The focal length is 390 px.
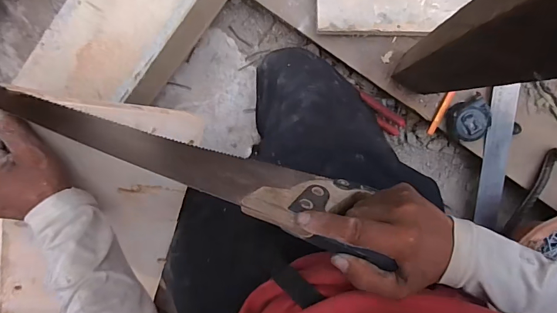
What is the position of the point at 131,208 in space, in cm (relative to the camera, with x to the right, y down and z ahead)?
(-19.5, 6.9, 53.3)

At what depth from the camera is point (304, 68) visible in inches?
22.46

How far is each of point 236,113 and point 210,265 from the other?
0.988 feet

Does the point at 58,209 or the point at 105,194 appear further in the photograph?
the point at 105,194

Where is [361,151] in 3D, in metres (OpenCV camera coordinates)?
(0.111, -0.006, 0.508)

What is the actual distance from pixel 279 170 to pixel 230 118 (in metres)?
0.32

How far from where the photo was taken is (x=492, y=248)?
0.34 m

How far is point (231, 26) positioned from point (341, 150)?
13.83 inches

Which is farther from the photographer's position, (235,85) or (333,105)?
(235,85)

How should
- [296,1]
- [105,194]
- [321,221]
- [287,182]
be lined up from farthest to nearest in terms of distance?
1. [296,1]
2. [105,194]
3. [287,182]
4. [321,221]

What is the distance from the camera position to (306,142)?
52.7 centimetres

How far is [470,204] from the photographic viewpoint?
69.3cm

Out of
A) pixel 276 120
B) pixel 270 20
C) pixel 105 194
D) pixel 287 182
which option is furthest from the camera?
pixel 270 20

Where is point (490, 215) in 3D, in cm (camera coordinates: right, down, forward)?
(36.9, 10.2, 64.7)

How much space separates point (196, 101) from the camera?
0.74 metres

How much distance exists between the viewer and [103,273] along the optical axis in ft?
1.33

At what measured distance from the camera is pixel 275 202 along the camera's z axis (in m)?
0.35

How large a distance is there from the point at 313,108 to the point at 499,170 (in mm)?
347

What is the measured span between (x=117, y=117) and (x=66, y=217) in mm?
120

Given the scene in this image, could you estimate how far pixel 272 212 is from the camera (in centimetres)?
34.4

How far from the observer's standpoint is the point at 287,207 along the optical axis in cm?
34.6

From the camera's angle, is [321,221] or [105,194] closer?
[321,221]

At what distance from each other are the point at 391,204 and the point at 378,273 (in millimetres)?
60
